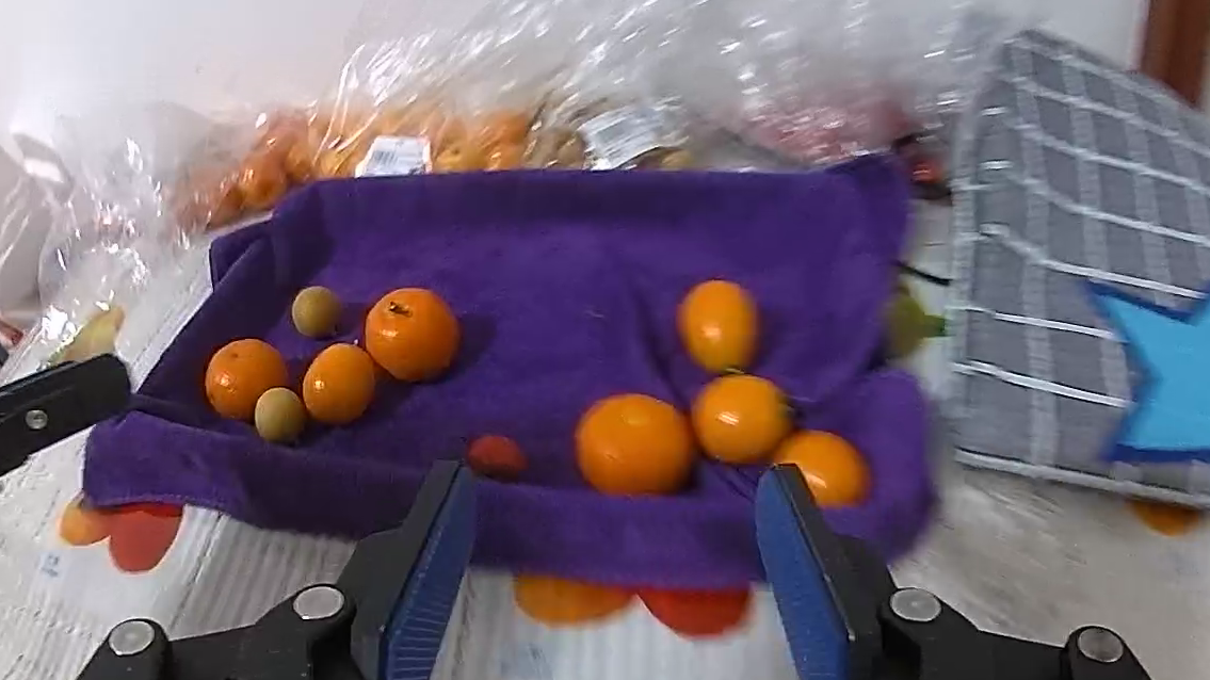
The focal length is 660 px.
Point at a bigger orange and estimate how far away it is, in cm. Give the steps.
Location: (630, 438)
Opposite edges: (576, 445), (692, 441)
Apparent span = sqrt((692 - 576)^2 + (445 - 441)^2) = 116 px
Physical span: about 4.1 cm
Depth = focal length * physical span / apparent span = 660 * 4.1 / 116 = 23.3 cm
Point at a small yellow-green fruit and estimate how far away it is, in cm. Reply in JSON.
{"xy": [280, 419], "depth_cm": 25.8}
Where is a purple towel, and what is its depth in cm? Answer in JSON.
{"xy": [564, 274], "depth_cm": 33.9}
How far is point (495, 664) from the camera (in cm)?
19.3
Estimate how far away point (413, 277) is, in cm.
35.2
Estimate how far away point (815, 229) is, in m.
0.323
